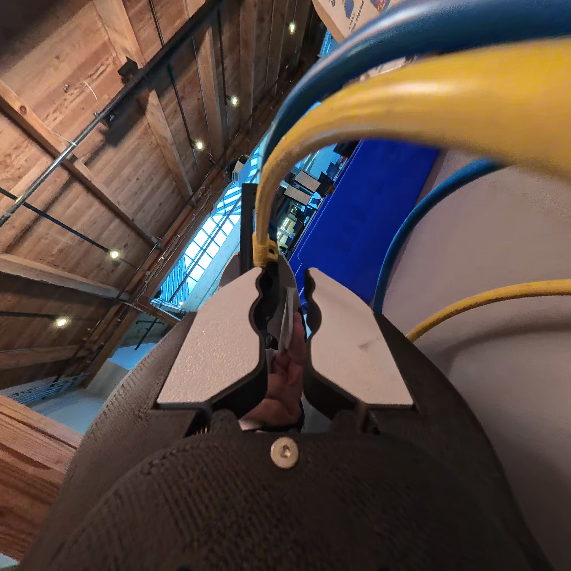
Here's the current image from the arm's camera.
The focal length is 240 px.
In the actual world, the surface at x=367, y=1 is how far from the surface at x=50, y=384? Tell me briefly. Going straight from the surface at x=367, y=1 to the surface at x=50, y=384 covers 557.8 centimetres.
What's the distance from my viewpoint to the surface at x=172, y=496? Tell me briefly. The camera is separated from the surface at x=172, y=496 by 4.4 centimetres.
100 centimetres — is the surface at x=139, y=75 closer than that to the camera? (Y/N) N
